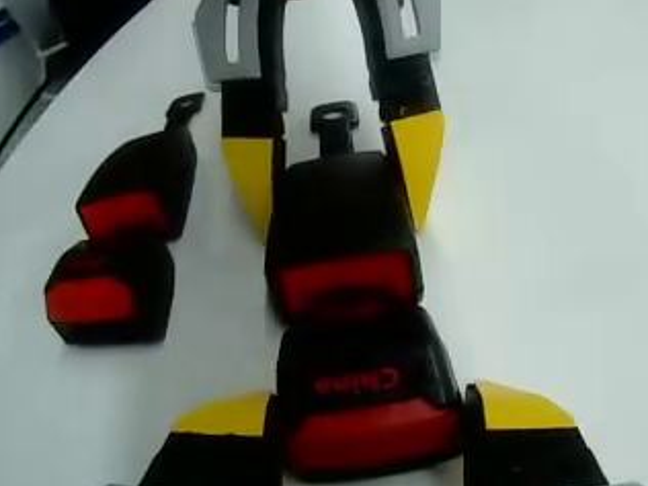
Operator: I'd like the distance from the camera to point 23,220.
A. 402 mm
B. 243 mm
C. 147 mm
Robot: B. 243 mm
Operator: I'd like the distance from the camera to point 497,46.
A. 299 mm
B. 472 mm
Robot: A. 299 mm
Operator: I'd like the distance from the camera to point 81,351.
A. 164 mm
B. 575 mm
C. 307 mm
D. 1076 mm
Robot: A. 164 mm
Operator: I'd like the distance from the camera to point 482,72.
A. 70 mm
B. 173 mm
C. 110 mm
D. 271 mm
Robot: D. 271 mm
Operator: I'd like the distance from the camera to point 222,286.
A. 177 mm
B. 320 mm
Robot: A. 177 mm
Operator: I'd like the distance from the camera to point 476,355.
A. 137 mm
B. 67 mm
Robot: A. 137 mm
